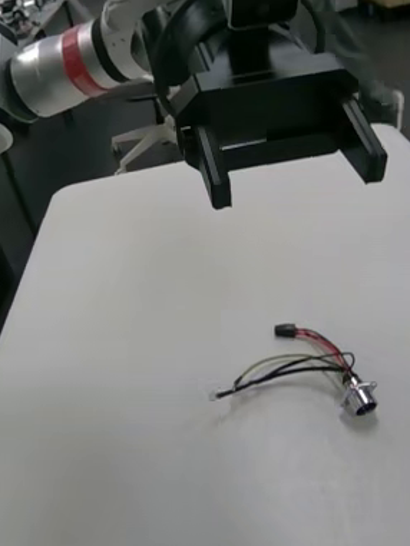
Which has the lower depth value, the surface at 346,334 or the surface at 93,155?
The surface at 346,334

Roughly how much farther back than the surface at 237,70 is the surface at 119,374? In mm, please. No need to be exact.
371 mm

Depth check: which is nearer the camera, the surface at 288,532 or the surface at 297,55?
The surface at 297,55

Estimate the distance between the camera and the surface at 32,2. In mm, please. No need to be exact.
3802 mm

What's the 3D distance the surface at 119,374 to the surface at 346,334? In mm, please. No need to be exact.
280 mm

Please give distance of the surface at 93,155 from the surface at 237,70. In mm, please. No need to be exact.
3010 mm

